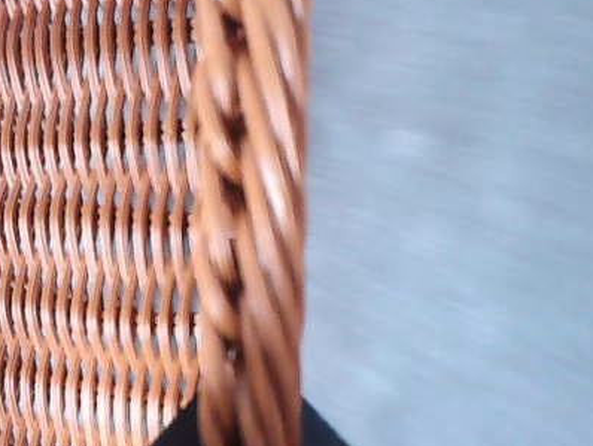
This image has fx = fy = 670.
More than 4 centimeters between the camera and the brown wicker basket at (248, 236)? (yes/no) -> yes
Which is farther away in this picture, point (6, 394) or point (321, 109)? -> point (321, 109)
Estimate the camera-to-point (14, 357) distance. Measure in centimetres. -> 19.9 centimeters
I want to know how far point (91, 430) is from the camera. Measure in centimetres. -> 18.4 centimeters
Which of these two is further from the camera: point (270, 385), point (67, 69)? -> point (67, 69)
